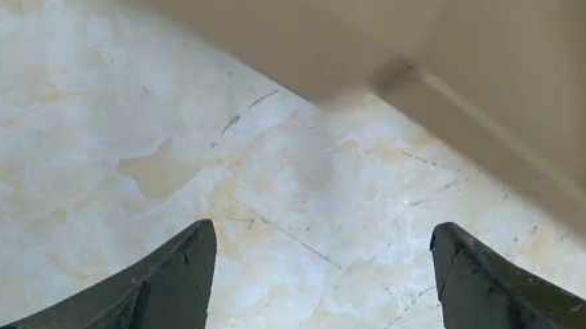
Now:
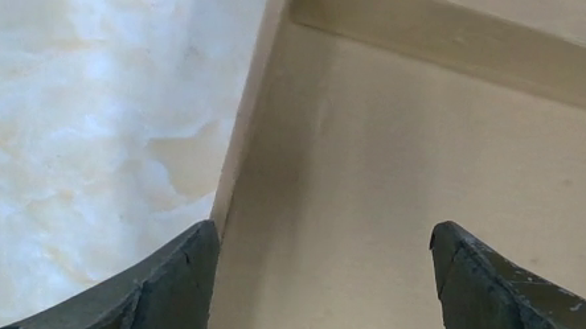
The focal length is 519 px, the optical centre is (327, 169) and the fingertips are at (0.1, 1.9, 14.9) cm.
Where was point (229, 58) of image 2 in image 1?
[173, 93]
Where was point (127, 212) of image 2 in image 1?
[110, 218]
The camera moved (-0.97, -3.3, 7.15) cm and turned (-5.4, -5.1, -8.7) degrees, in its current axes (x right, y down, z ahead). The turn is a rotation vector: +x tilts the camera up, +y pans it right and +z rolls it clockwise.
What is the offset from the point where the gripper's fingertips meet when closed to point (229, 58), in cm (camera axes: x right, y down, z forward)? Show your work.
Same point in image 1: (173, 93)
Lens distortion: small
Without the rotation = (173, 93) rotated by (5.4, 5.1, 8.7) degrees = (236, 25)
Shift in y = 25 - 58 = -33 px
Pixels from centre = 25 - 169 = -144 px
Depth = (focal length × move down - pixels from centre × move ahead) / shift = (519 × (-3.3) - (-144) × 7.15) / (-33) = (-1712.7 - (-1029.6)) / (-33) = -683.1 / (-33) = 20.7 cm
Right of the camera = (x - centre x) × depth / focal length = (229 - 327) × 20.7 / 519 = -3.9 cm
Down from the camera = (y - centre y) × depth / focal length = (58 - 169) × 20.7 / 519 = -4.4 cm
Offset = (right, down, depth) - fingertips = (-3.9, -4.4, 20.7) - (0.1, 1.9, 14.9) = (-4.0, -6.3, 5.8) cm
Would closing now pinch that exact spot? no
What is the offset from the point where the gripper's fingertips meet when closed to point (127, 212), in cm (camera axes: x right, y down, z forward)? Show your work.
Same point in image 1: (110, 218)
Lens distortion: small
Without the rotation = (110, 218) rotated by (5.4, 5.1, 8.7) degrees = (162, 140)
Shift in y = 140 - 212 = -72 px
Pixels from centre = 140 - 169 = -29 px
Depth = (focal length × move down - pixels from centre × move ahead) / shift = (519 × (-3.3) - (-29) × 7.15) / (-72) = (-1712.7 - (-207.35)) / (-72) = -1505.35 / (-72) = 20.9 cm
Right of the camera = (x - centre x) × depth / focal length = (127 - 327) × 20.9 / 519 = -8.1 cm
Down from the camera = (y - centre y) × depth / focal length = (212 - 169) × 20.9 / 519 = 1.7 cm
Offset = (right, down, depth) - fingertips = (-8.1, 1.7, 20.9) - (0.1, 1.9, 14.9) = (-8.2, -0.2, 6.0) cm
Would closing now pinch that exact spot? no
